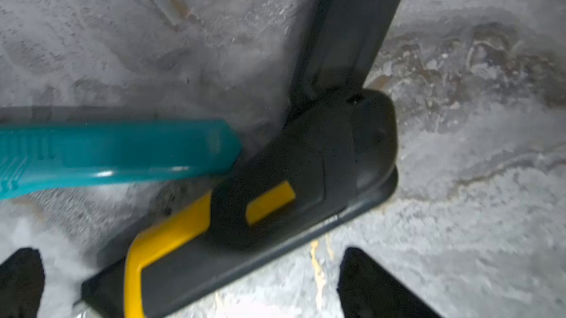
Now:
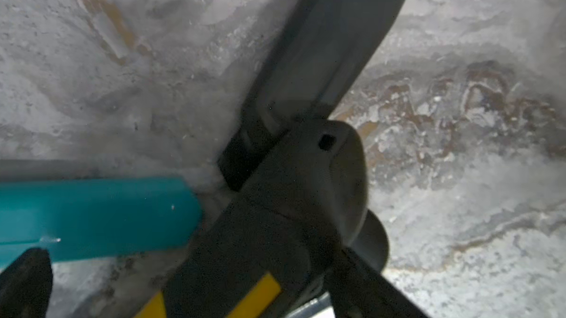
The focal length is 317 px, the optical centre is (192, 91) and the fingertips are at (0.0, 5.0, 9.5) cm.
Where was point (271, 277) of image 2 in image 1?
[288, 184]
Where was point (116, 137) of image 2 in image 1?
[172, 88]
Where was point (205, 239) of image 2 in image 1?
[245, 165]
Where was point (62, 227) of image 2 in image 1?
[133, 155]
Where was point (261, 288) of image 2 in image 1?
[280, 190]
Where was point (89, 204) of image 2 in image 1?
[154, 137]
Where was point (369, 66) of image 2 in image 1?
[386, 35]
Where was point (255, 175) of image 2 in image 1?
[294, 123]
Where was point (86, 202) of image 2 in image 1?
[151, 135]
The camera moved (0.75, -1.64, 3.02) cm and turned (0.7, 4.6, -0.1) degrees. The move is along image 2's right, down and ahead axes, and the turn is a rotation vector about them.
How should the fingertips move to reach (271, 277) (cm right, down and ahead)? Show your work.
Same point in image 1: (288, 184)
Lens distortion: small
Without the rotation = (288, 184) rotated by (-0.7, -4.6, 0.1) degrees = (261, 186)
Disparity in y = 186 - 277 = -91 px
Pixels from centre = 186 - 91 = 95 px
Depth = (focal length · move down - pixels from centre · move ahead) / disparity = (317 · (-1.64) - 95 · 3.02) / (-91) = (-519.88 - 286.9) / (-91) = -806.78 / (-91) = 8.9 cm
Right of the camera ≈ 2.2 cm
Down from the camera ≈ 4.9 cm
From the fingertips = (right, down, depth) - fingertips = (2.2, 4.9, 8.9) - (0.0, 5.0, 9.5) = (2.2, -0.1, -0.6) cm
Would closing now pinch that exact spot? maybe
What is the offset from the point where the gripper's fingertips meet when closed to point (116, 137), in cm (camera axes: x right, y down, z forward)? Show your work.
Same point in image 1: (172, 88)
Lens distortion: small
Without the rotation = (172, 88) rotated by (-0.7, -4.6, 0.1) degrees = (146, 92)
Disparity in y = 92 - 137 = -45 px
Pixels from centre = 92 - 91 = 1 px
Depth = (focal length · move down - pixels from centre · move ahead) / disparity = (317 · (-1.64) - 1 · 3.02) / (-45) = (-519.88 - 3.02) / (-45) = -522.9 / (-45) = 11.6 cm
Right of the camera = (x - centre x) · depth / focal length = (116 - 192) · 11.6 / 317 = -2.8 cm
Down from the camera = (y - centre y) · depth / focal length = (137 - 91) · 11.6 / 317 = 1.7 cm
From the fingertips = (right, down, depth) - fingertips = (-2.8, 1.7, 11.6) - (0.0, 5.0, 9.5) = (-2.8, -3.3, 2.1) cm
Would closing now pinch that exact spot? no
